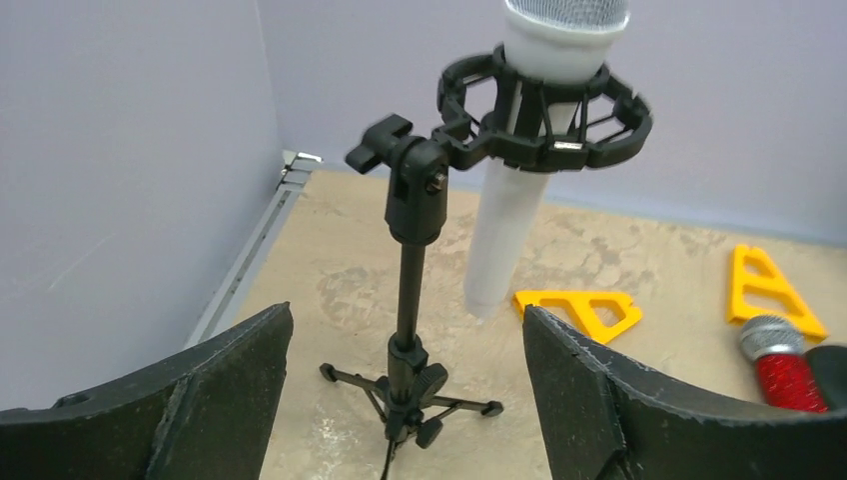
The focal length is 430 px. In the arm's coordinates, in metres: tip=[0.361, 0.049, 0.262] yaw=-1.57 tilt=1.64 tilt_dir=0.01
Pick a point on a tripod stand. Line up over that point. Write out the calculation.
Tripod stand: pixel (412, 214)
Going straight down, the gripper lands: below the picture
Offset right in the picture ≈ 0.000 m
Offset up in the picture ≈ 0.029 m
Picture right, in the arm's axes = (cos(yaw), sin(yaw)) = (cos(-1.57), sin(-1.57)) = (0.001, -1.000)
Picture up, in the arm's axes = (-sin(yaw), cos(yaw)) = (1.000, 0.001)
Move = offset right × picture right + offset up × picture up = 0.000 × (0.001, -1.000) + 0.029 × (1.000, 0.001) = (0.029, 0.000) m
Target = tip + move = (0.361, 0.049) + (0.029, 0.000) = (0.390, 0.049) m
Distance to move = √(0.029² + 0.000²) = 0.029 m
Lined up before moving (within 0.02 m)? 0.029 ≥ 0.02, so no
